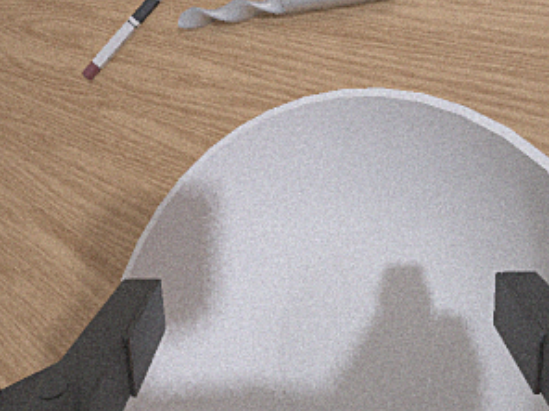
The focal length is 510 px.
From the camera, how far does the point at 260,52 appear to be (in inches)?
10.03

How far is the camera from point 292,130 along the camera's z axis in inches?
7.37

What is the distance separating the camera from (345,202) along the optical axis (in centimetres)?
19.8

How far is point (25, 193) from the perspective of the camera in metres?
0.317

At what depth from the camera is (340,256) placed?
0.200 metres

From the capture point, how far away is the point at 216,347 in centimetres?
20.6

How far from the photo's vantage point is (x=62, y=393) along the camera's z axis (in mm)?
89

